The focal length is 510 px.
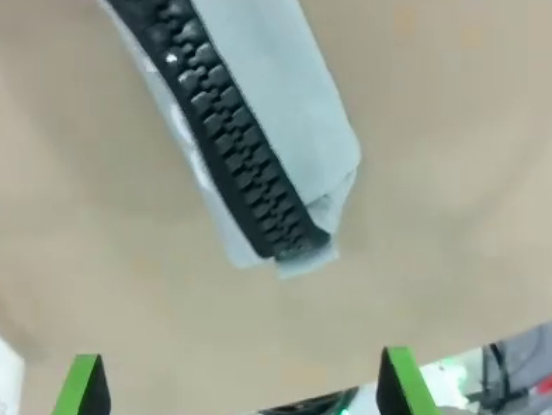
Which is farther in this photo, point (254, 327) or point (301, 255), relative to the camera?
point (254, 327)

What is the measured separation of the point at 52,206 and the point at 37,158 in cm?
3.2

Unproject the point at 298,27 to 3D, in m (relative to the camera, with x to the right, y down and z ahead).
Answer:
(0.011, -0.085, 0.232)

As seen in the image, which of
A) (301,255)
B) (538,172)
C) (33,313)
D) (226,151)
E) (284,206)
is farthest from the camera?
(33,313)

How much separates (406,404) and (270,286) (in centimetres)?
22.3

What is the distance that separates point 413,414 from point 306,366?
0.956 ft

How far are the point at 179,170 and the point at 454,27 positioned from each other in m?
0.164

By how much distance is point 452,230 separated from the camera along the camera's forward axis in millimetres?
317

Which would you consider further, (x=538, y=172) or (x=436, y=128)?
(x=538, y=172)

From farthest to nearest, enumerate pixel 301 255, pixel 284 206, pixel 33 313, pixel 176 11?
1. pixel 33 313
2. pixel 301 255
3. pixel 284 206
4. pixel 176 11

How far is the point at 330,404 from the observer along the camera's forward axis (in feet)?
1.977

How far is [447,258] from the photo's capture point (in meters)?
0.331

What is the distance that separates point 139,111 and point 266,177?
0.106 metres

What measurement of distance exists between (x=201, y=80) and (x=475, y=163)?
20.1 centimetres

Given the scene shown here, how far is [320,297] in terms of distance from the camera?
1.118ft

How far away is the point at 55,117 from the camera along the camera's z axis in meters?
0.245

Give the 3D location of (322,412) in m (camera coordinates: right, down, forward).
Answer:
(0.061, 0.257, 0.608)

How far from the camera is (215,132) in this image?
0.516ft

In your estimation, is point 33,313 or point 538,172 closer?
point 538,172

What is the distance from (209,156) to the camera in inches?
6.37

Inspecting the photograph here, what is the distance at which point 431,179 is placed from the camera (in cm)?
29.2

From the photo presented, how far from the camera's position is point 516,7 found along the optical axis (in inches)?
9.20

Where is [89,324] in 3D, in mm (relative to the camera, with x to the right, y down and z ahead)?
(-130, 82, 336)
